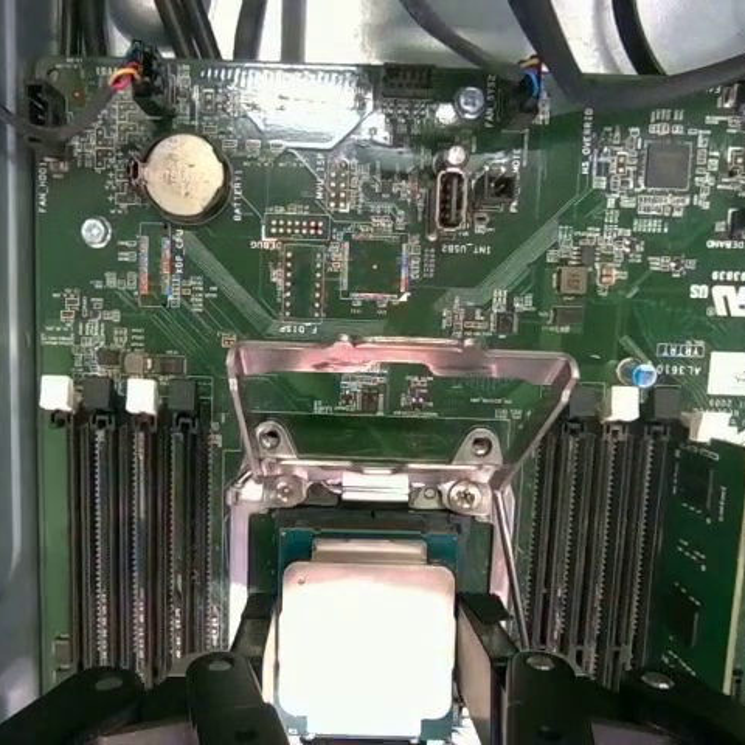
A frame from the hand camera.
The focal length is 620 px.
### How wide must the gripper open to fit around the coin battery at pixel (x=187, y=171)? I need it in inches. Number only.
0.8

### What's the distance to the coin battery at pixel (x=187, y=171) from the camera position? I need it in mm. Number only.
154

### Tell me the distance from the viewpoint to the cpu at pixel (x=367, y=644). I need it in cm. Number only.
15.1

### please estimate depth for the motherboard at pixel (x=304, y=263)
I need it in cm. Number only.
16.2

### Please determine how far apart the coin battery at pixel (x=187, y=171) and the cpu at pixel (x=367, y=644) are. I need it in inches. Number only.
5.0

